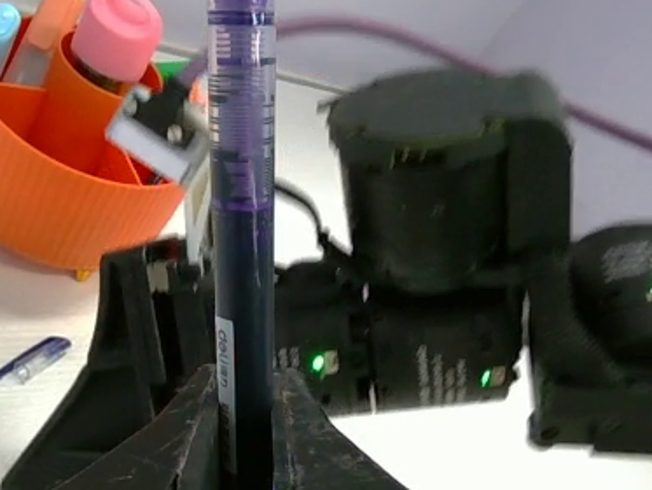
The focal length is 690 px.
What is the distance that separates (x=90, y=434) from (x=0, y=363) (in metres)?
0.14

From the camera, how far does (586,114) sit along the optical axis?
34.05 inches

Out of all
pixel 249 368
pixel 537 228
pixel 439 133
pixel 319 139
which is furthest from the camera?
pixel 319 139

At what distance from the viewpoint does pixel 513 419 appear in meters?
0.60

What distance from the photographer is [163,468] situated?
8.6cm

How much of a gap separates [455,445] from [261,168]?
0.48 m

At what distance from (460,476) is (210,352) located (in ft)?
1.14

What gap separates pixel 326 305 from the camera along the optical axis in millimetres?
239

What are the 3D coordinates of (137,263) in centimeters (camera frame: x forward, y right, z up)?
(22.5, -6.3, -0.6)

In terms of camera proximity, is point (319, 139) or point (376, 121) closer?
point (376, 121)

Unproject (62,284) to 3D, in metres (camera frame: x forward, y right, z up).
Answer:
(0.416, -0.165, -0.024)

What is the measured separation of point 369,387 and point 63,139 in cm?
25.0

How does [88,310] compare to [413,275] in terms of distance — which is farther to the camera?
[88,310]

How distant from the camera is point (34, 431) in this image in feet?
1.11

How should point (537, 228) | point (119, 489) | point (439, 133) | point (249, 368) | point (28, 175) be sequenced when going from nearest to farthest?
point (119, 489) < point (249, 368) < point (439, 133) < point (537, 228) < point (28, 175)

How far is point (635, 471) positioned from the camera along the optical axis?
664mm

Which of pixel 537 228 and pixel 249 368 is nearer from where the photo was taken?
pixel 249 368

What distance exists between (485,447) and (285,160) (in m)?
0.32

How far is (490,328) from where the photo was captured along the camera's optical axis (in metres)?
0.23

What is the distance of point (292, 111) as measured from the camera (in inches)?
29.87

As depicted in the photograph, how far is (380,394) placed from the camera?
0.24m

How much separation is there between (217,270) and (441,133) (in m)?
0.10

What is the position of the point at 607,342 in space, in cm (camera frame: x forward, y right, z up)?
(21.7, 8.8, -3.1)
